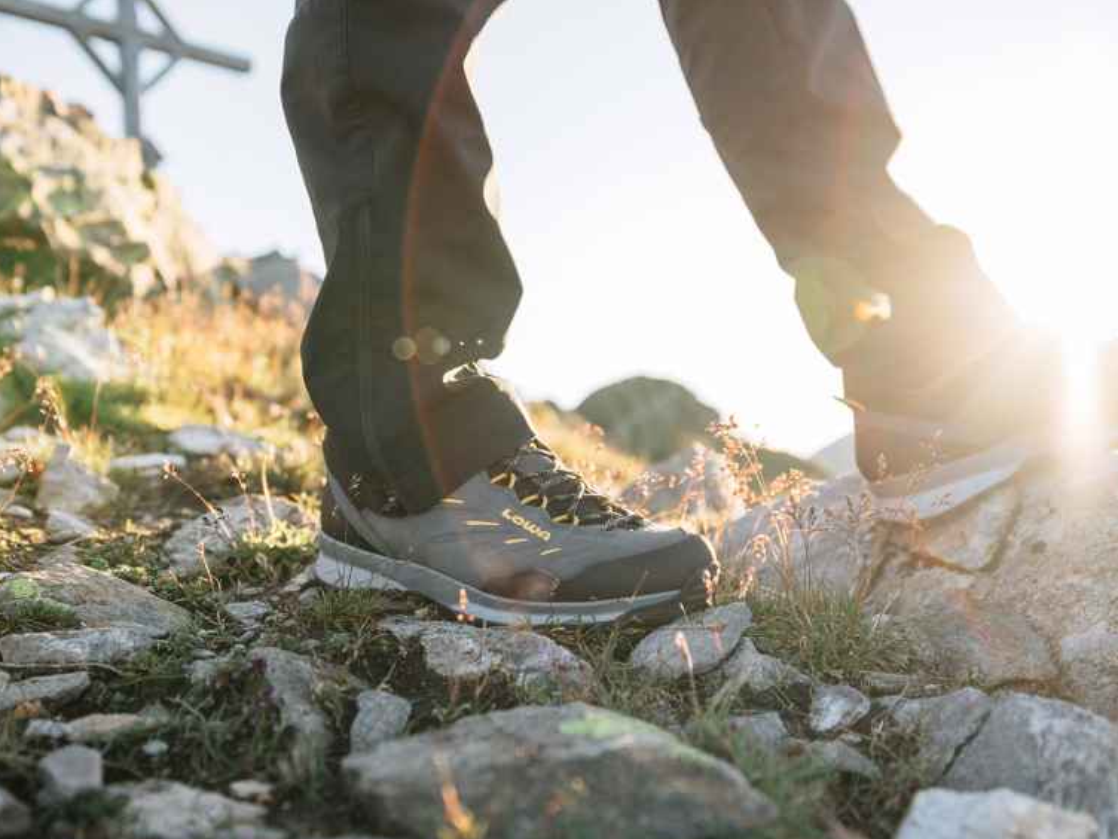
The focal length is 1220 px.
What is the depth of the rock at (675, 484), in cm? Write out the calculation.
Opposite edges: (623, 494), (737, 488)
Real size ≈ 10.6 cm
Size in the image = sqrt((737 - 623)^2 + (494 - 488)^2) = 114 px
Distance from the camera = focal length * real size / size in the image = 1220 * 10.6 / 114 = 113.4 cm
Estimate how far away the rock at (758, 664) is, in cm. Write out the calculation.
Opposite edges: (738, 645), (808, 687)
Real size ≈ 5.3 cm
Size in the image = sqrt((808 - 738)^2 + (687 - 645)^2) = 82 px
Distance from the camera = focal length * real size / size in the image = 1220 * 5.3 / 82 = 78.9 cm
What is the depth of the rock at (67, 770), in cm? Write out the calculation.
Opposite edges: (38, 771), (104, 771)
Real size ≈ 3.3 cm
Size in the image = 104 - 38 = 66 px
Distance from the camera = focal length * real size / size in the image = 1220 * 3.3 / 66 = 61.0 cm
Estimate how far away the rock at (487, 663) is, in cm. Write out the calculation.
Opposite edges: (403, 644), (586, 663)
Real size ≈ 11.6 cm
Size in the image = sqrt((586 - 403)^2 + (663 - 644)^2) = 184 px
Distance from the camera = focal length * real size / size in the image = 1220 * 11.6 / 184 = 76.9 cm
